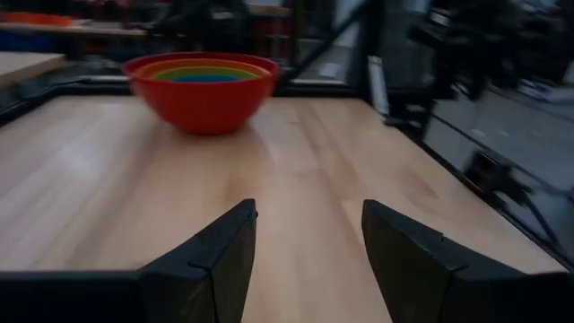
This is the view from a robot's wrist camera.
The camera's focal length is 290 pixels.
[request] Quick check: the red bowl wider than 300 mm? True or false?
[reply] false
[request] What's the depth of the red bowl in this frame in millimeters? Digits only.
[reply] 415
